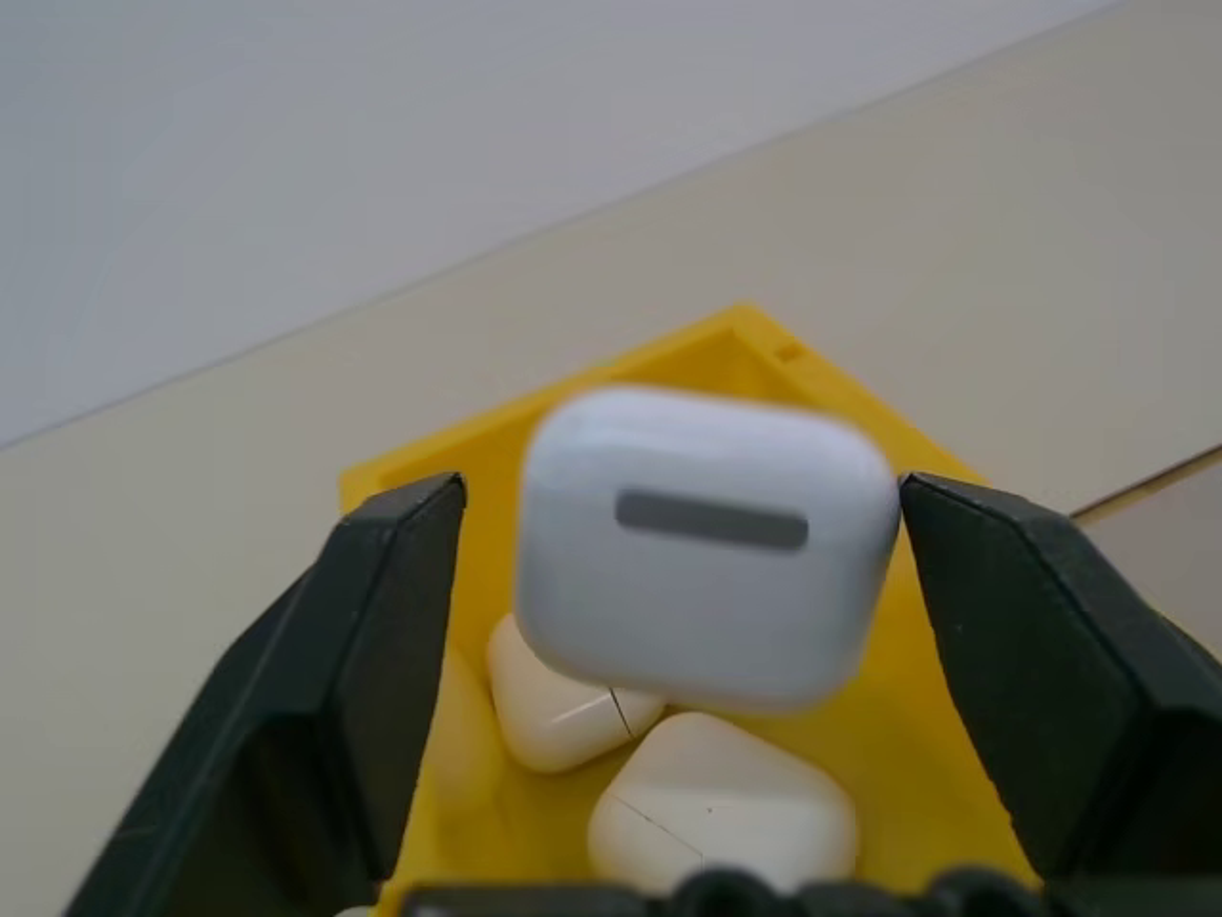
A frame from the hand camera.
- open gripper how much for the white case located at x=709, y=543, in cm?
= 4.6
